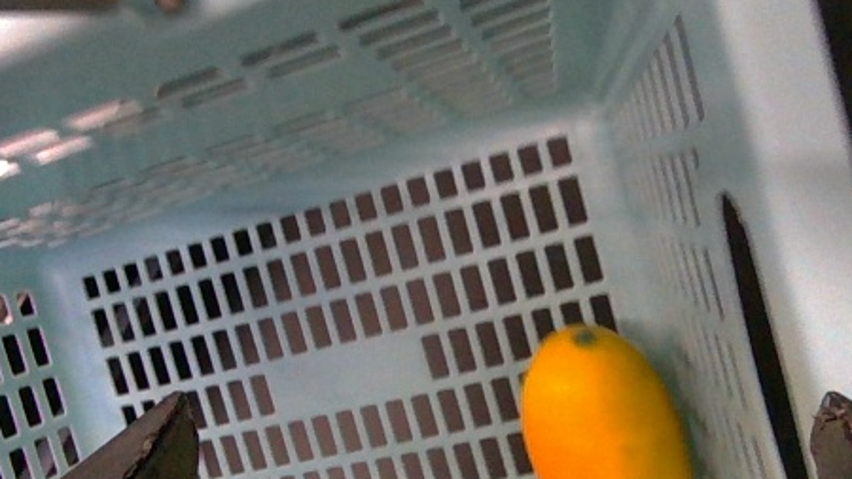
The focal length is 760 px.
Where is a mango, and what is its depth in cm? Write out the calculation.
Pixel: (604, 442)
Endpoints: (536, 476), (680, 418)
Span in pixels = √((680 − 536)² + (476 − 418)²) = 155 px
True span ≈ 6.6 cm
Distance = focal length × true span ÷ span in pixels = 760 × 6.6 ÷ 155 = 32.4 cm
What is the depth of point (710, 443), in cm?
29.0
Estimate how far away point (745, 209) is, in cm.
16.3
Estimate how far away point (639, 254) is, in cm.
33.2
